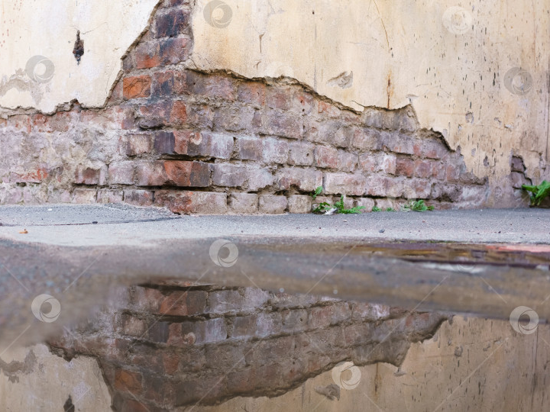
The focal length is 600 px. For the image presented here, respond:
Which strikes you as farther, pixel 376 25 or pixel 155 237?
pixel 376 25

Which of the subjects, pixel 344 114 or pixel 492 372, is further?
pixel 344 114

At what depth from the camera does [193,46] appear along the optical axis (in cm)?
274

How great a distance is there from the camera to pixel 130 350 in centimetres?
91

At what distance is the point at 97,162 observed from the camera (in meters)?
3.00

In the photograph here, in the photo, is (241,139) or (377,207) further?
(377,207)

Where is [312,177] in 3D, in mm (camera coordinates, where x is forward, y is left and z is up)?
(3243, -200, 155)

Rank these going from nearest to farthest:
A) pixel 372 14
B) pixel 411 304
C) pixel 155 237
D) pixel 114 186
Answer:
1. pixel 411 304
2. pixel 155 237
3. pixel 114 186
4. pixel 372 14

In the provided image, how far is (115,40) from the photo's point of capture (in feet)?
9.66

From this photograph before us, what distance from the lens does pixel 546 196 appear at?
15.9ft

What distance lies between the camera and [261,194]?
302cm

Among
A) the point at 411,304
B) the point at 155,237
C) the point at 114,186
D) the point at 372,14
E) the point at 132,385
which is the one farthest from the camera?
the point at 372,14

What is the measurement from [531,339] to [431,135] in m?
3.11

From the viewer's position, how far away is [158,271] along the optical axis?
4.55 ft

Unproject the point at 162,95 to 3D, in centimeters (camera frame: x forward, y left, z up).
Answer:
(278, 52, 51)

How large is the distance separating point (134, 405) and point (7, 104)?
324 cm

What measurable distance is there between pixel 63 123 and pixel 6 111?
0.61m

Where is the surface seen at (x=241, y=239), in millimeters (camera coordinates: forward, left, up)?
(1969, 109, -109)

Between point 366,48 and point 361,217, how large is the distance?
105 centimetres

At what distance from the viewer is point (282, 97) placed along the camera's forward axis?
121 inches

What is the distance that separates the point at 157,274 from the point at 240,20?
1.86 meters

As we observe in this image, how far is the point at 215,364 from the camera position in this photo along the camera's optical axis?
0.90 m

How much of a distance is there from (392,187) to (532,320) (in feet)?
8.75
